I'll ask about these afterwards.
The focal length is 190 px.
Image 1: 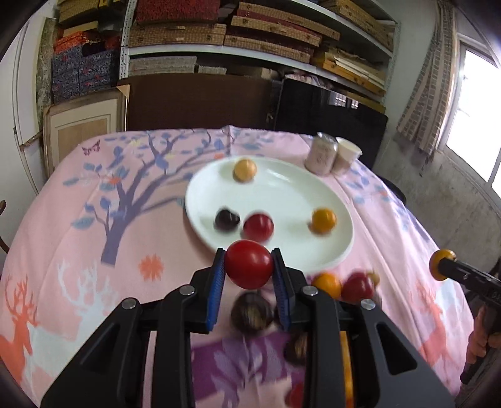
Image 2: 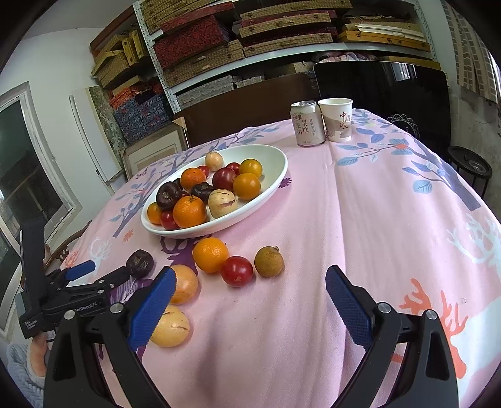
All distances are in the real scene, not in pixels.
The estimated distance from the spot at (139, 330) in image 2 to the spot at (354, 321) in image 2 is 3.8 in.
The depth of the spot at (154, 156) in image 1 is 14.6 in.
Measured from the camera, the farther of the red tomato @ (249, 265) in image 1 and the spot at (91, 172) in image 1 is the spot at (91, 172) in image 1.
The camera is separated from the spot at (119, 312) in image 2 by 2.4 in.
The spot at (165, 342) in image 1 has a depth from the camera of 1.8 in.
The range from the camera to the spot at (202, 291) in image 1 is 3.2 in.
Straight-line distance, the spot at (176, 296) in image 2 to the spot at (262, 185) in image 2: 8.0 in.
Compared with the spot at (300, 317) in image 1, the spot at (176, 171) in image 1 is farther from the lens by 11.0 in.
